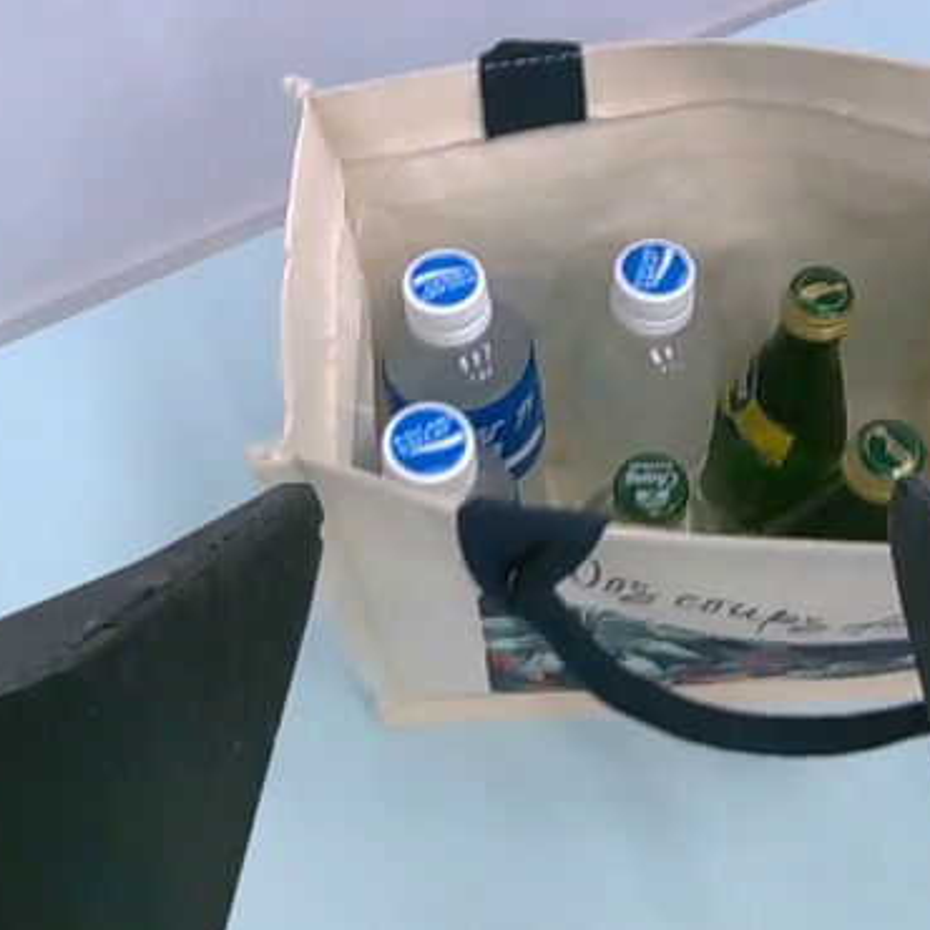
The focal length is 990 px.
To fit around the cap at (446,285), the fingers should spread 3.0 centimetres.
Of the green-capped bottle at (775,443) and the cap at (446,285), the one sitting further away is the green-capped bottle.
